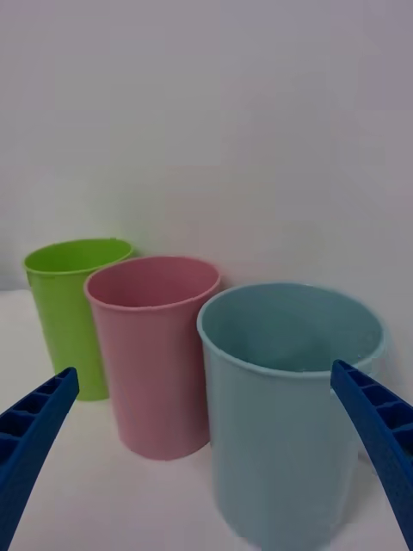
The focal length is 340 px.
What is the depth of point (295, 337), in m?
0.391
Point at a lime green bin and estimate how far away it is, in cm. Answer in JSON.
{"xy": [56, 280], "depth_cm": 44.1}
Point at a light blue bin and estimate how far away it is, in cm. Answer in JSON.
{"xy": [283, 458], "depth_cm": 27.6}
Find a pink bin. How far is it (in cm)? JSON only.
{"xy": [151, 347], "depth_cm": 35.9}
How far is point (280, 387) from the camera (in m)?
0.242
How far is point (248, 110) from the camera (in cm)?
36.1
